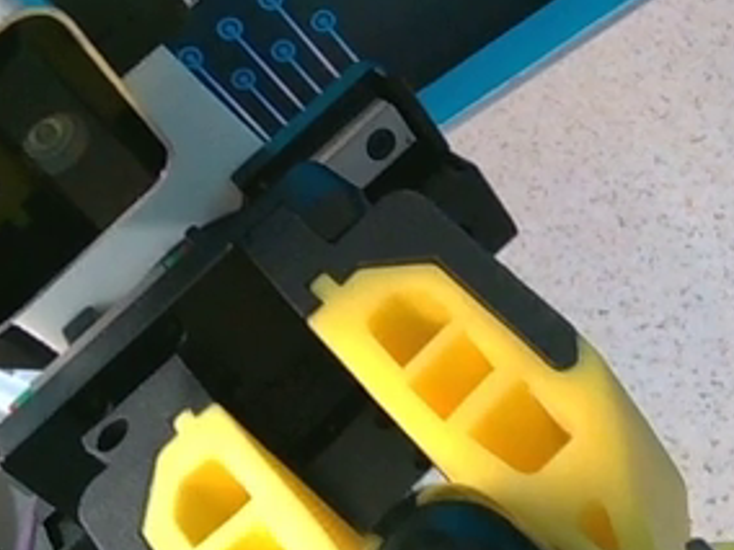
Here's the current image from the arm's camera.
[INFO] sensor-to-spot at (161, 512) distance: 141 mm.
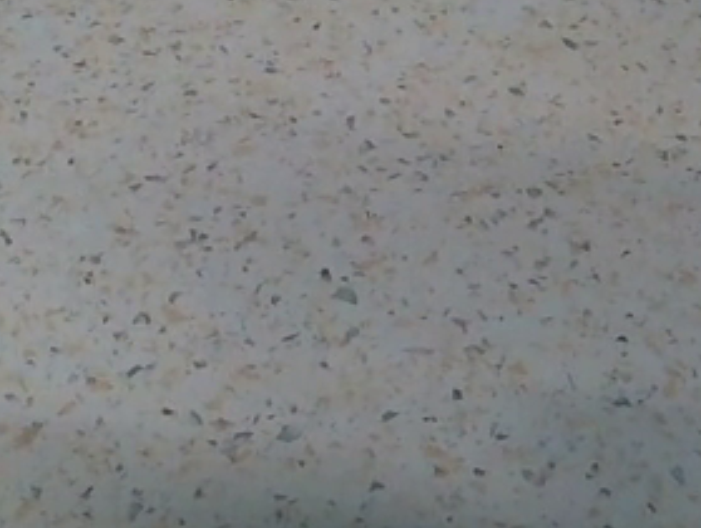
[INFO] sensor-to-spot at (551, 142) distance: 245 mm.
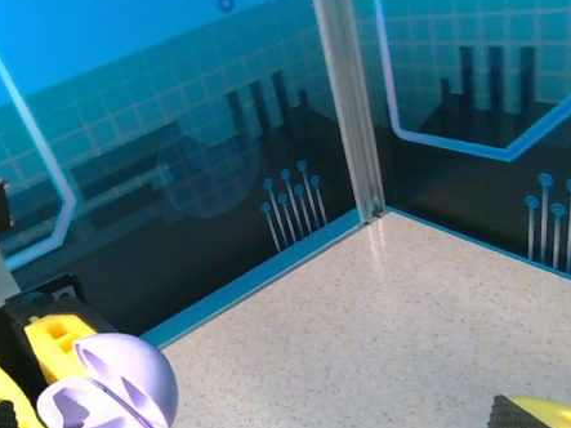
[INFO] sensor-to-spot at (527, 342) distance: 620 mm.
